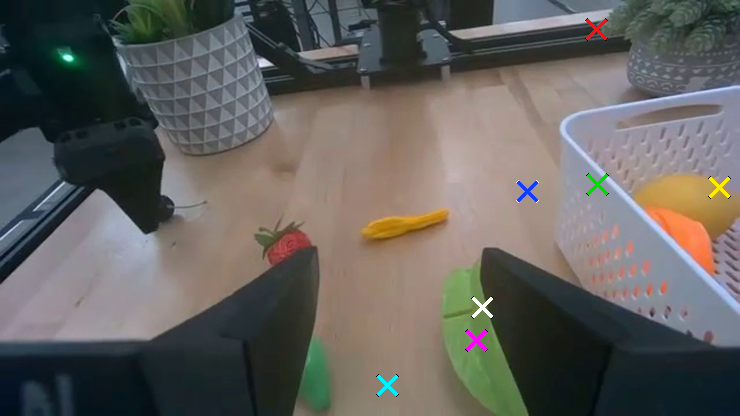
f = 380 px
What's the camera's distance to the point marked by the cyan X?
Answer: 20.0 cm
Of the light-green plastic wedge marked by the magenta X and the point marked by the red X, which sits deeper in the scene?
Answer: the point marked by the red X
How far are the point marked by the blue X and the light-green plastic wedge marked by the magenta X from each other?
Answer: 16.4 cm
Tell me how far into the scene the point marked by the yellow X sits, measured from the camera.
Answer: 21.3 cm
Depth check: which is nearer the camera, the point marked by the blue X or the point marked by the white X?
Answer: the point marked by the white X
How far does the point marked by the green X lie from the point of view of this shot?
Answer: 17.9 cm
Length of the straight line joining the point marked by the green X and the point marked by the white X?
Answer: 8.2 cm
